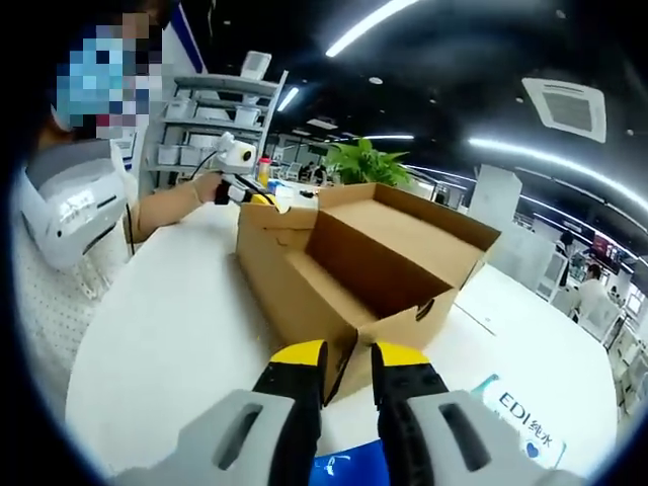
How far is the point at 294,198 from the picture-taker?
981 millimetres

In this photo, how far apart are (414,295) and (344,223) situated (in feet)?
0.524

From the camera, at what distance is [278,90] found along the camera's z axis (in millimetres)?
1827

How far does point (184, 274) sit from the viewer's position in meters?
0.239

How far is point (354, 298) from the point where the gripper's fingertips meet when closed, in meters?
0.178

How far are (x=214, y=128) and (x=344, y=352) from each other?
9.601 feet

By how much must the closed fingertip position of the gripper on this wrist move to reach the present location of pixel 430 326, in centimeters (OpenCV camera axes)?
(7.5, 2.2, 5.6)

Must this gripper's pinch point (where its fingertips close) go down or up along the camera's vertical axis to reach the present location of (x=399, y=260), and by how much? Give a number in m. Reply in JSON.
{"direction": "up", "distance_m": 0.039}

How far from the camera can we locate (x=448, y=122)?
3116mm

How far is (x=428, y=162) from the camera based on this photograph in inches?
196.35

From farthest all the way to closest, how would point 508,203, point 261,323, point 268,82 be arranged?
point 508,203 → point 268,82 → point 261,323

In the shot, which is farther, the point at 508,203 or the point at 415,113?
the point at 508,203

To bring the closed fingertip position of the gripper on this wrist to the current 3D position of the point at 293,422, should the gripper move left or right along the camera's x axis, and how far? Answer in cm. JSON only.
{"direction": "left", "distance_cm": 2.6}

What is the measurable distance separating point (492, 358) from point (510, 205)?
5.408 m

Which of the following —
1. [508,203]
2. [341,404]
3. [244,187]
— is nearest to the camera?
[341,404]

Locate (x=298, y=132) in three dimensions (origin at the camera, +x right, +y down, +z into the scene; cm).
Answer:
(-113.7, -299.8, 491.2)

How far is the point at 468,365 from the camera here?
8.49 inches

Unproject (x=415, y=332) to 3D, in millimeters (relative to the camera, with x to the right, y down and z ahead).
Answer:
(61, 71, 160)

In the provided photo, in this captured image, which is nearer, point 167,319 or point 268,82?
point 167,319

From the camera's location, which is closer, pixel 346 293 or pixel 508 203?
pixel 346 293

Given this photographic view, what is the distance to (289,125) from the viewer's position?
15.891 ft

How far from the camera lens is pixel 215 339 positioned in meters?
0.169

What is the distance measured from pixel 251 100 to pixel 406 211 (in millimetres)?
3692

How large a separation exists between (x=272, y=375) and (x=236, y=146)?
400 millimetres

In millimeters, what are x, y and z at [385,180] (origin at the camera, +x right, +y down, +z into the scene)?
(168, -256, 787)

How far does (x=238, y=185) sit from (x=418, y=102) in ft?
12.393

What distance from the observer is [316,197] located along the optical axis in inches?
47.35
